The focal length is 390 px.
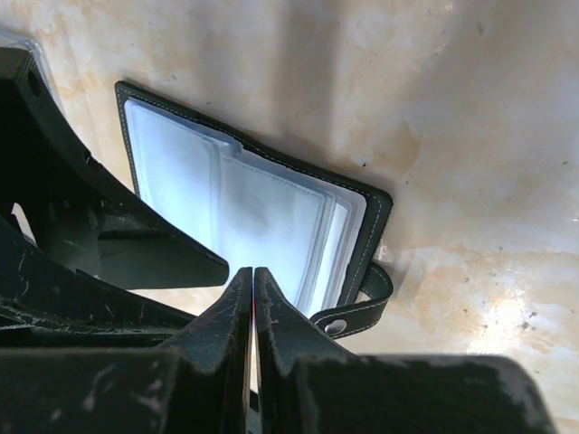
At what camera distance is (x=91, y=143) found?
26.2 centimetres

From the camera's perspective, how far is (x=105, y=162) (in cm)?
26.7

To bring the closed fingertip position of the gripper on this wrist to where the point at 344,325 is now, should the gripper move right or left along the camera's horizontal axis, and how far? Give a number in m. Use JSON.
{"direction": "right", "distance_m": 0.037}

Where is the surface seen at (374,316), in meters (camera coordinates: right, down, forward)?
(0.039, 0.045, 0.181)

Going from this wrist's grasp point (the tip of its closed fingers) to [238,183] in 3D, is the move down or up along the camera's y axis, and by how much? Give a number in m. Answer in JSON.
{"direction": "up", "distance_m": 0.038}

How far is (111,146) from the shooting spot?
0.25 metres

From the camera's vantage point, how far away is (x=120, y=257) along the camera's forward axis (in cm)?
15.7

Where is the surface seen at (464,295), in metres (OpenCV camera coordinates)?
(0.074, 0.033, 0.169)

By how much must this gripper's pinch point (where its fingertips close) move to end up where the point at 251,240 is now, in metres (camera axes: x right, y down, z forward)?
(-0.007, -0.009, 0.061)

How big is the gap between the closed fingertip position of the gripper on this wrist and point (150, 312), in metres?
0.04

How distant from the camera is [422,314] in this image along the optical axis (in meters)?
0.19

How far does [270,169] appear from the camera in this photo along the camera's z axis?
17.4cm

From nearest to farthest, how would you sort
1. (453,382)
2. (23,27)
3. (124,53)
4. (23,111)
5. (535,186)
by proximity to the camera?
(453,382), (23,111), (535,186), (124,53), (23,27)

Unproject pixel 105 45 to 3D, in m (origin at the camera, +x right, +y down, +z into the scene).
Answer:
(-0.097, -0.090, 0.199)

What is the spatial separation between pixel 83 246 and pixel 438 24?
14.6 cm

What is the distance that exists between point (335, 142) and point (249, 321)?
0.09 meters

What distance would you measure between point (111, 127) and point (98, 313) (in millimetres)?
165

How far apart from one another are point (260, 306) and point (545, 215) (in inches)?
3.97

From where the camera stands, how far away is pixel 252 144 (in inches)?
7.04

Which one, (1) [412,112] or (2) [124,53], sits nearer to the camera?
(1) [412,112]

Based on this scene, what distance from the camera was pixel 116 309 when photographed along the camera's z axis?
0.11 m

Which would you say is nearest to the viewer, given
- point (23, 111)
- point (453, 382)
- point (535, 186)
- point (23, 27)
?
point (453, 382)

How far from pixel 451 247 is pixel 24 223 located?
166mm

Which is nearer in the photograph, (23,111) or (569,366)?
(23,111)

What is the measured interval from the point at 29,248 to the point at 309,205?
0.11m

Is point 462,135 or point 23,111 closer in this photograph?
point 23,111

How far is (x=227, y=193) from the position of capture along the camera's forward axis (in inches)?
7.77
